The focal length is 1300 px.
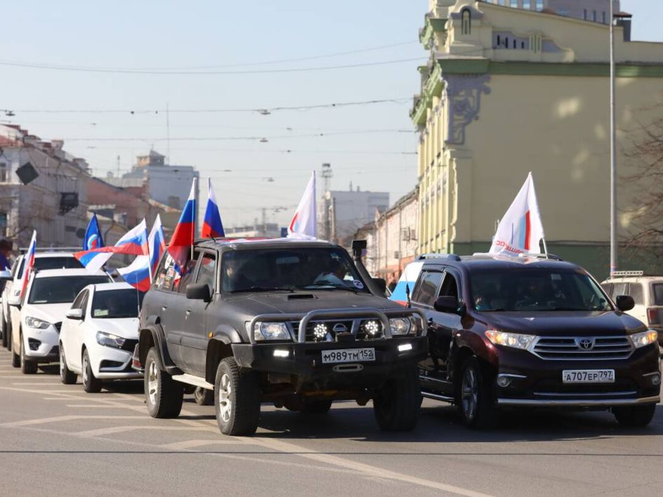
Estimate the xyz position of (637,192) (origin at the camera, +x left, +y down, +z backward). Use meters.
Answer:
(-12.87, -2.34, -54.52)

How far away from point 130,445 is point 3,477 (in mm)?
2046

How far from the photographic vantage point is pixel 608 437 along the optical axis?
12282mm

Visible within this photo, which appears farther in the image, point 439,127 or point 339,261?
point 439,127

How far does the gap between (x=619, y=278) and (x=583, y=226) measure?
84.7 feet

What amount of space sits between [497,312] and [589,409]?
1.44 meters

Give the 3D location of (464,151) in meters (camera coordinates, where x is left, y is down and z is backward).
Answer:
(-5.59, -4.09, -54.52)

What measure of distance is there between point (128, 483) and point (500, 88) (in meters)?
47.0

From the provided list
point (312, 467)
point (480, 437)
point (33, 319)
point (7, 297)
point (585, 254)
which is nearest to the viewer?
point (312, 467)

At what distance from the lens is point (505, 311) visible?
13290mm

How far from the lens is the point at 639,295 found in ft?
91.4

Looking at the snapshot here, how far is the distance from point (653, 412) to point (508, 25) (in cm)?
4623

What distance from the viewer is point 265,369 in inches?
450

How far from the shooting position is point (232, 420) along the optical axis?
11930 millimetres

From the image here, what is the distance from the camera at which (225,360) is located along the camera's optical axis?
1199 centimetres

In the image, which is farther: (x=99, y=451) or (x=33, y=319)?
(x=33, y=319)

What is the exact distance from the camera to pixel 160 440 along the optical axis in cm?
1185

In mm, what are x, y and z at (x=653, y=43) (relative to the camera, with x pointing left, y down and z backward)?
(-13808, -8810, -55687)

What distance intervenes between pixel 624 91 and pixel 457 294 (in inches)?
1706

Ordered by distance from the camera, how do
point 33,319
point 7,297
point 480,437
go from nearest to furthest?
1. point 480,437
2. point 33,319
3. point 7,297

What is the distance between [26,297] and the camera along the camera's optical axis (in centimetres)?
2297

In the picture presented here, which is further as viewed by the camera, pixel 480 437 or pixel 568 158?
pixel 568 158

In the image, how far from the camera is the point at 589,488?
29.6ft
